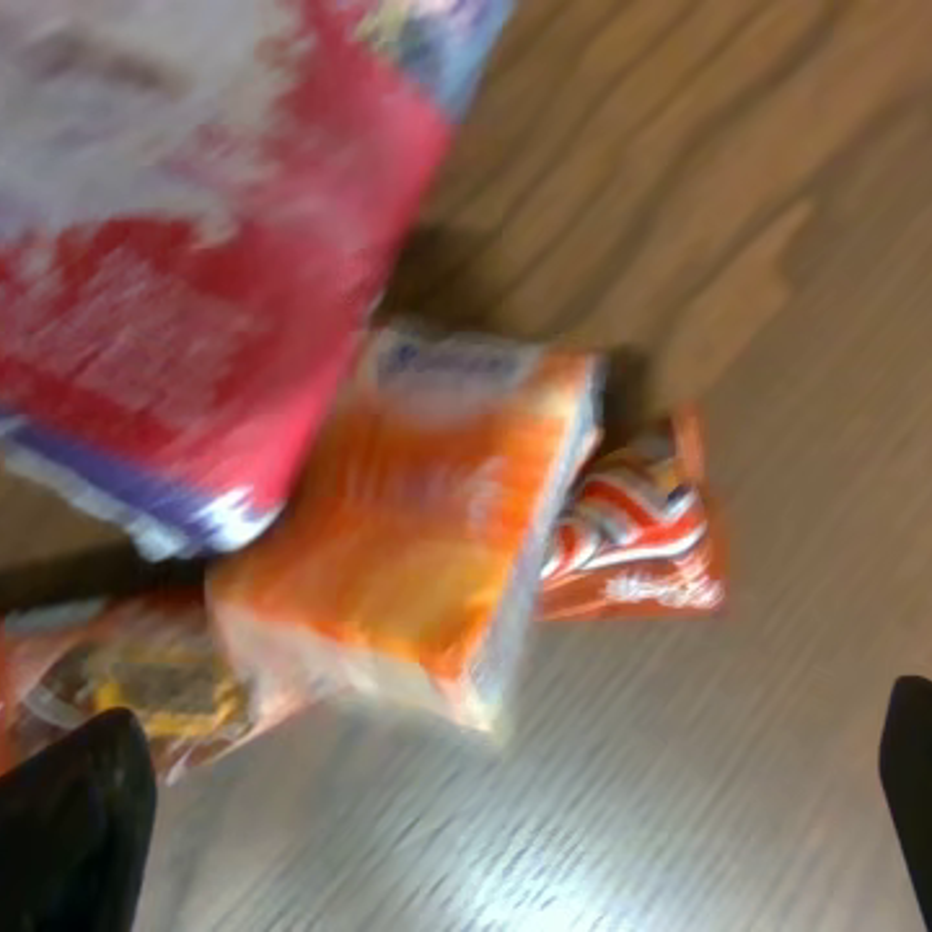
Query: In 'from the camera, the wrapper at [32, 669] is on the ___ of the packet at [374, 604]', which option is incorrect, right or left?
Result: Right.
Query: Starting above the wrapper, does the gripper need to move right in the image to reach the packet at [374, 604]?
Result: Yes.
